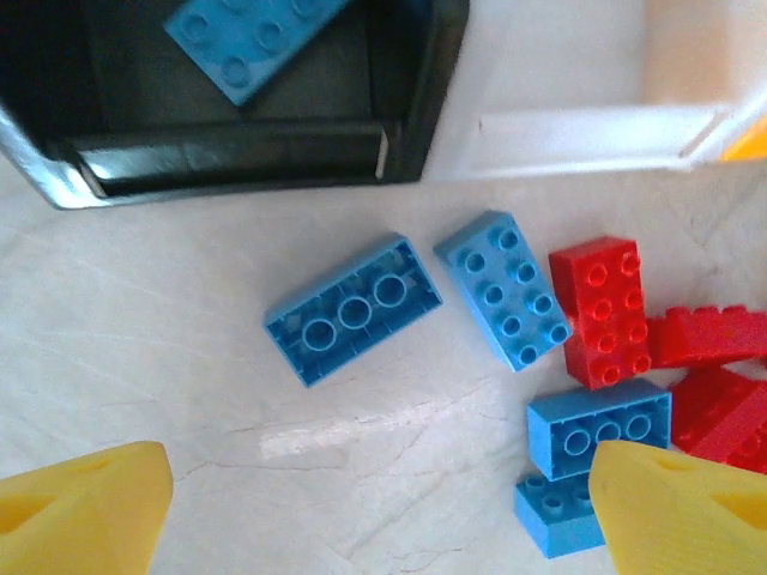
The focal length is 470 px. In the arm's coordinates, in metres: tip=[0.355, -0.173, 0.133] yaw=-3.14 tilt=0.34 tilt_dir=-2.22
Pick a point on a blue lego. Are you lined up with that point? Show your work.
Blue lego: at (368, 298)
Spot straight below the gripper: (328, 336)
Gap right in the image ≈ 0.016 m
Gap up in the image ≈ 0.014 m
Image right, in the arm's axes = (cos(yaw), sin(yaw)) = (cos(-3.14), sin(-3.14)) = (-1.000, -0.002)
Image up, in the arm's axes = (-sin(yaw), cos(yaw)) = (0.002, -1.000)
Move = gap right × image right + gap up × image up = 0.016 × (-1.000, -0.002) + 0.014 × (0.002, -1.000) = (-0.016, -0.014) m
Target = tip + move = (0.355, -0.173) + (-0.016, -0.014) = (0.339, -0.187) m
Distance to move = √((-0.016)² + (-0.014)²) = 0.021 m
Lined up (within 0.02 m)? 0.021 ≥ 0.02, so no
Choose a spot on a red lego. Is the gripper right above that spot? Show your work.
Red lego: at (707, 336)
Spot straight below the gripper: (328, 336)
Gap right in the image ≈ 0.165 m
Gap up in the image ≈ -0.008 m
Image right, in the arm's axes = (cos(yaw), sin(yaw)) = (cos(-3.14), sin(-3.14)) = (-1.000, -0.002)
Image up, in the arm's axes = (-sin(yaw), cos(yaw)) = (0.002, -1.000)
Move = gap right × image right + gap up × image up = 0.165 × (-1.000, -0.002) + (-0.008) × (0.002, -1.000) = (-0.165, 0.008) m
Target = tip + move = (0.355, -0.173) + (-0.165, 0.008) = (0.190, -0.165) m
Distance to move = √((-0.165)² + 0.008²) = 0.165 m
Lined up (within 0.02 m)? 0.165 ≥ 0.02, so no
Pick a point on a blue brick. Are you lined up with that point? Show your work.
Blue brick: at (488, 260)
Spot straight below the gripper: (328, 336)
Gap right in the image ≈ 0.064 m
Gap up in the image ≈ 0.028 m
Image right, in the arm's axes = (cos(yaw), sin(yaw)) = (cos(-3.14), sin(-3.14)) = (-1.000, -0.002)
Image up, in the arm's axes = (-sin(yaw), cos(yaw)) = (0.002, -1.000)
Move = gap right × image right + gap up × image up = 0.064 × (-1.000, -0.002) + 0.028 × (0.002, -1.000) = (-0.064, -0.028) m
Target = tip + move = (0.355, -0.173) + (-0.064, -0.028) = (0.291, -0.201) m
Distance to move = √((-0.064)² + (-0.028)²) = 0.070 m
Lined up (within 0.02 m)? 0.070 ≥ 0.02, so no
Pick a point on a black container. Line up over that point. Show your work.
Black container: at (113, 119)
Spot straight below the gripper: (328, 336)
Gap right in the image ≈ -0.074 m
Gap up in the image ≈ 0.081 m
Image right, in the arm's axes = (cos(yaw), sin(yaw)) = (cos(-3.14), sin(-3.14)) = (-1.000, -0.002)
Image up, in the arm's axes = (-sin(yaw), cos(yaw)) = (0.002, -1.000)
Move = gap right × image right + gap up × image up = -0.074 × (-1.000, -0.002) + 0.081 × (0.002, -1.000) = (0.074, -0.081) m
Target = tip + move = (0.355, -0.173) + (0.074, -0.081) = (0.429, -0.254) m
Distance to move = √(0.074² + (-0.081)²) = 0.110 m
Lined up before moving (within 0.02 m)? 0.110 ≥ 0.02, so no
